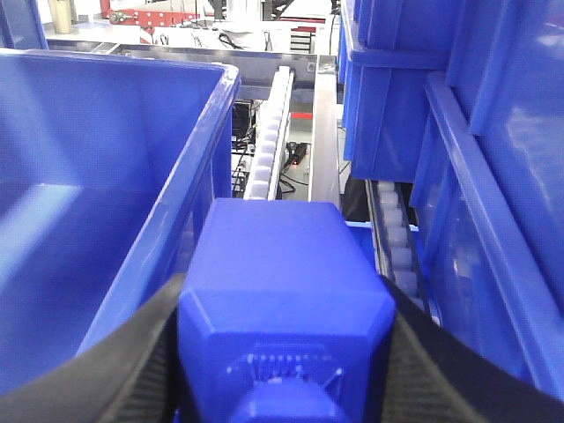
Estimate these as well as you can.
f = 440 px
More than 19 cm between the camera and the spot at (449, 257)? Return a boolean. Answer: True
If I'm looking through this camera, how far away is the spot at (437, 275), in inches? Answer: 17.0 in.
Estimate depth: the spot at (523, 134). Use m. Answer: 0.288 m.
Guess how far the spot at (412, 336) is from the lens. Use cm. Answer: 8.5 cm.
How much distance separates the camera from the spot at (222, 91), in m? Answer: 0.415 m.
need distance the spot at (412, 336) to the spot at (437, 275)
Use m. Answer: 0.374 m.
